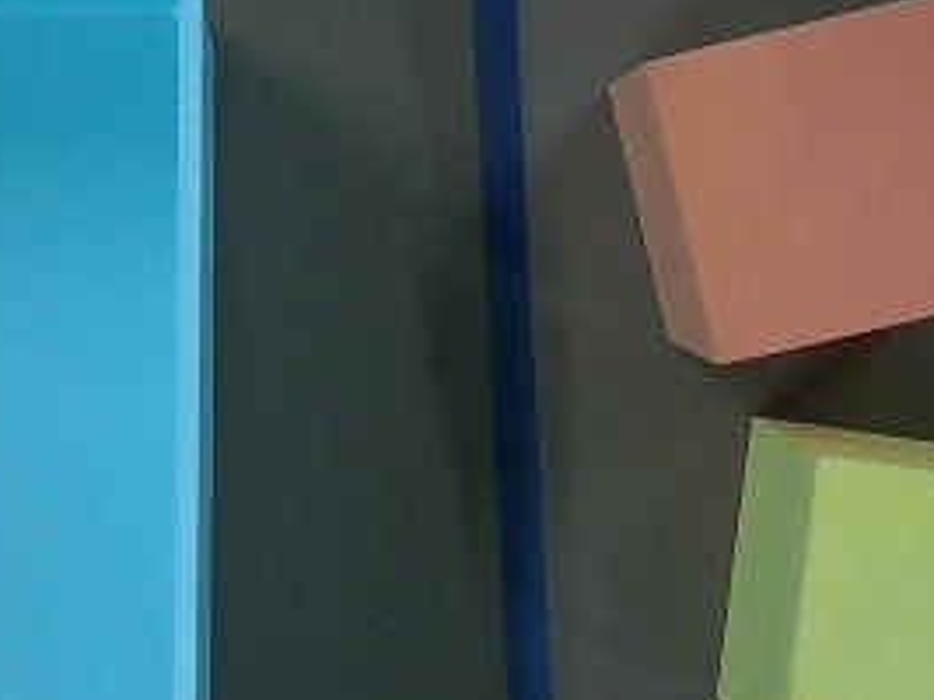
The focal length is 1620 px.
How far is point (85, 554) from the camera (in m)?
0.373
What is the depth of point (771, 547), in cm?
34.2
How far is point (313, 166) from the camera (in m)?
0.378
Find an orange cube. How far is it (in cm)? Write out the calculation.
Location: (816, 176)
Edge pixels: (783, 29), (855, 332)
Size in pixels = sqrt((855 - 783)**2 + (332 - 29)**2) = 311 px
Real size ~ 6.1 cm
Distance from the camera = focal length * real size / size in pixels = 1620 * 6.1 / 311 = 31.8 cm
